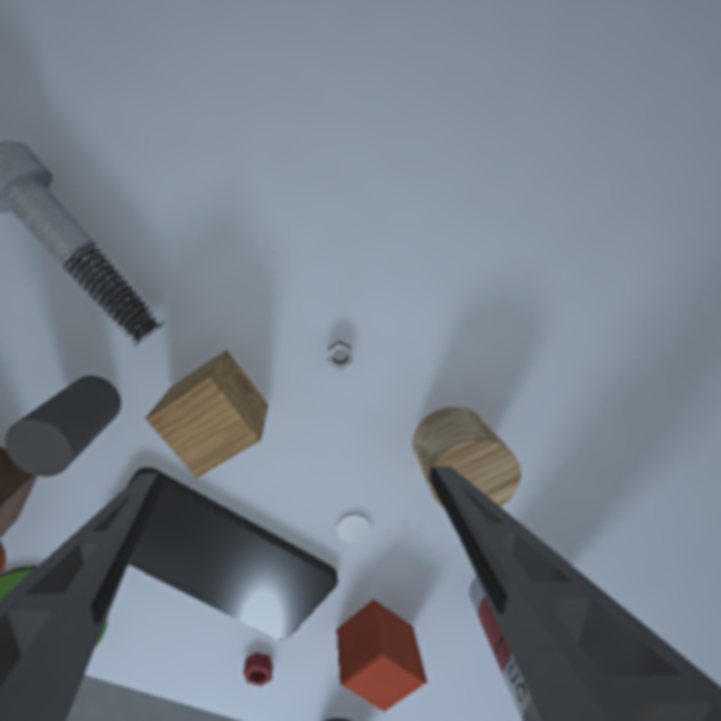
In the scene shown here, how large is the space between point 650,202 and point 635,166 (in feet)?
0.063

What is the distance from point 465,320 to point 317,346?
0.080 meters

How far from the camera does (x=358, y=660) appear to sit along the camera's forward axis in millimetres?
261

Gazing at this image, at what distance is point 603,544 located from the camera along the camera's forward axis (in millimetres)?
293

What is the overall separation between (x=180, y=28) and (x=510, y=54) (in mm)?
145

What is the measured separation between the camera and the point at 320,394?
232mm

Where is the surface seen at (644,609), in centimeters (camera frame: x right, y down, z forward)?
(18.5, 16.8, 31.6)

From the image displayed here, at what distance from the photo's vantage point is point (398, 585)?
0.287 m

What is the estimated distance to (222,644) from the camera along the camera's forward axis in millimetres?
289

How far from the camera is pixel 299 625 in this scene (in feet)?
0.915

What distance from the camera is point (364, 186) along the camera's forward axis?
199mm

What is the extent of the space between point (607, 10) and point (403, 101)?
0.089 m

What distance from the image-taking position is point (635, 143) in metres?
0.211

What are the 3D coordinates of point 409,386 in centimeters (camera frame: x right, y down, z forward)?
(2.3, 1.4, 23.8)
